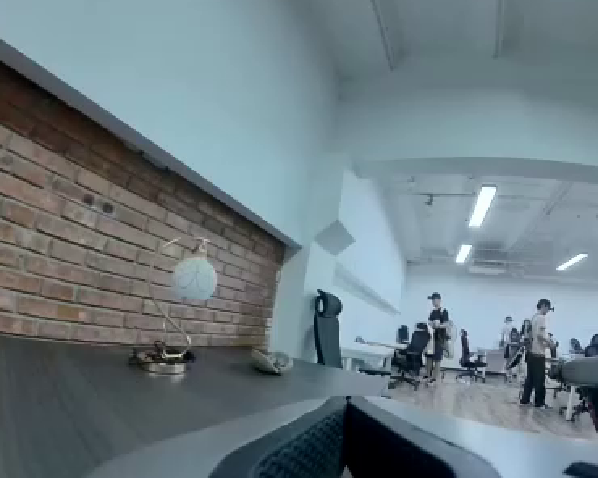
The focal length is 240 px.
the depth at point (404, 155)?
1.61 metres.
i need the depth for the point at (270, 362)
0.79 metres.
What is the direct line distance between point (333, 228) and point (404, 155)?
0.74 metres.
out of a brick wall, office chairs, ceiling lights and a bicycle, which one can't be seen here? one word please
bicycle
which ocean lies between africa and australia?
the indian ocean
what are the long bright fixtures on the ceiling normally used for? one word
lighting
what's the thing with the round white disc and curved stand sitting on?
it's on the dark desk next to the brick wall.
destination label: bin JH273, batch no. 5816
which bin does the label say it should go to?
bin JH273
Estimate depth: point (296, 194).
1.57 metres.
